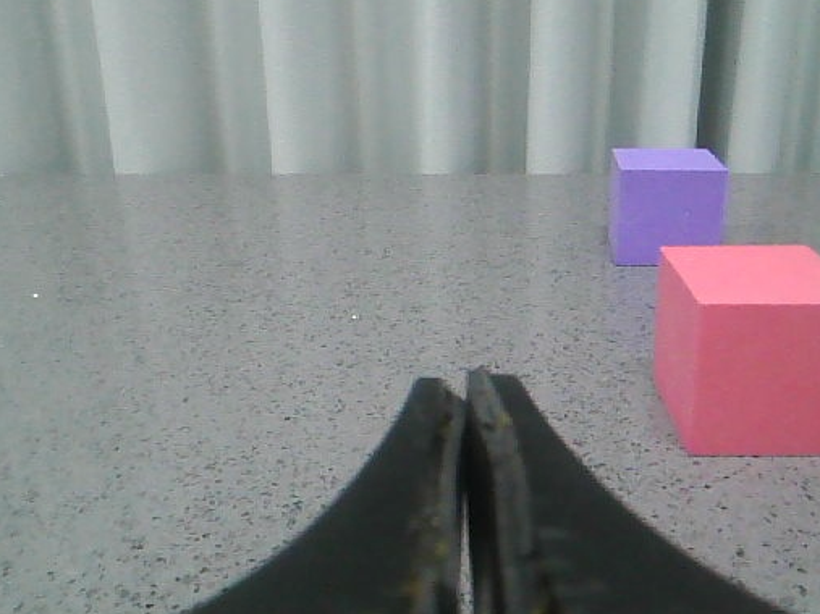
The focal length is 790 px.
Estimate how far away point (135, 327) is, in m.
0.406
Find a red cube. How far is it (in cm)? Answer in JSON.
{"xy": [762, 349], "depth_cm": 27.8}
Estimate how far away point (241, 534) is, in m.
0.255
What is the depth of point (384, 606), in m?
0.062
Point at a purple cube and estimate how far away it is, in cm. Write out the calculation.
Pixel: (667, 204)
Edges: (610, 207), (725, 207)
Size in pixels = 725 - 610 = 115 px
True size ≈ 6.5 cm
Depth = focal length · true size / size in pixels = 790 · 6.5 / 115 = 44.7 cm
